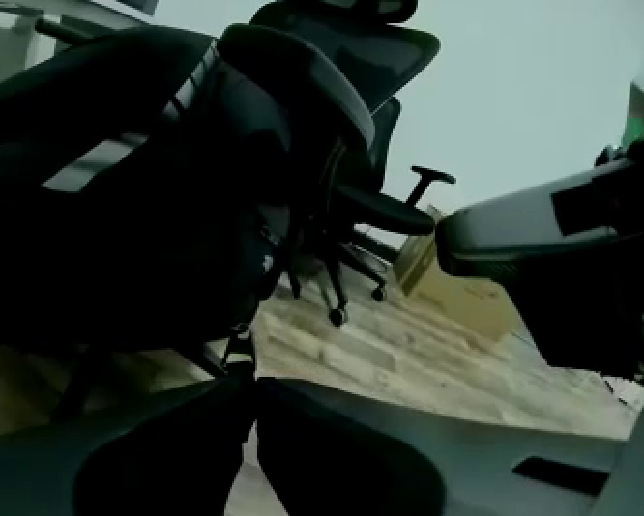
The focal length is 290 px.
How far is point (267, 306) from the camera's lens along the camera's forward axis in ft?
3.457

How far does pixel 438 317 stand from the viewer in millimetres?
1701

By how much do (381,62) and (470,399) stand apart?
1.290 m

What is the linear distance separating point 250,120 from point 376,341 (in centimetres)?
108.0

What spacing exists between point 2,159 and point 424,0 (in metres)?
2.018

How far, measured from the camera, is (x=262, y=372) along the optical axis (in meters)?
0.793

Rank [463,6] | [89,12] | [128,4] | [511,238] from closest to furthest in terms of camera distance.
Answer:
1. [511,238]
2. [89,12]
3. [128,4]
4. [463,6]

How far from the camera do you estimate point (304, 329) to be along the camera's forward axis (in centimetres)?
105.3

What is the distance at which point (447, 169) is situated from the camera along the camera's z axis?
1.746 m

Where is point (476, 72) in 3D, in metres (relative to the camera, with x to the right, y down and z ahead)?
(0.950, -1.040, 1.493)

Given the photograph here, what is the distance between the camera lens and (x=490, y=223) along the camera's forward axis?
13.4 centimetres

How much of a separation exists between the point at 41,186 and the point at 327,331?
1.057m

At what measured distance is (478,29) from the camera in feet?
4.546

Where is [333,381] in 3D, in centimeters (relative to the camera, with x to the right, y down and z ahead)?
(4.7, 39.1, 90.7)

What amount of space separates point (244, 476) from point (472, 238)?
62.5cm

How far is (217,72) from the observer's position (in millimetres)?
352

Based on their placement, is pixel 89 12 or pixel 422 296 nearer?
pixel 89 12

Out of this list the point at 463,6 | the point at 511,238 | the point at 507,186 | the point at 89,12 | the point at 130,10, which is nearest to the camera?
the point at 511,238

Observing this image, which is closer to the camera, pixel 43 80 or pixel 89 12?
pixel 43 80

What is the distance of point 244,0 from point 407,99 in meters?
1.118

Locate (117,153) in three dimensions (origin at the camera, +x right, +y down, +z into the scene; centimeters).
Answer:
(-18.8, -9.9, 21.8)

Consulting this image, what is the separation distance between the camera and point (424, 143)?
1.691 m

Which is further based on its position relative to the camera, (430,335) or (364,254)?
(364,254)
